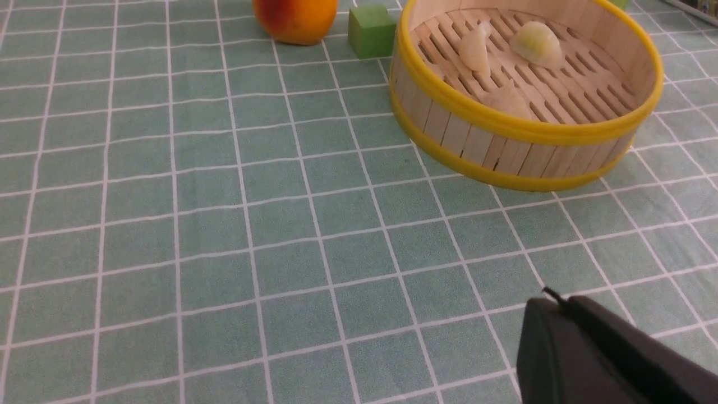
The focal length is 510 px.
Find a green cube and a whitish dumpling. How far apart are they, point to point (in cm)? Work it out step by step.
Green cube: pixel (372, 26), depth ≈ 47.1 cm
Whitish dumpling: pixel (534, 42), depth ≈ 45.6 cm
Gap across the image ≈ 14.6 cm
Depth gap = 47.1 - 45.6 = 1.5 cm
Straight-line distance = √(gap across the image² + depth gap²) = √(14.6² + 1.5²) = 14.7 cm
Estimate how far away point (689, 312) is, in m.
0.349
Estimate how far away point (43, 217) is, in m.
0.355
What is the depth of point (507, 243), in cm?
37.3
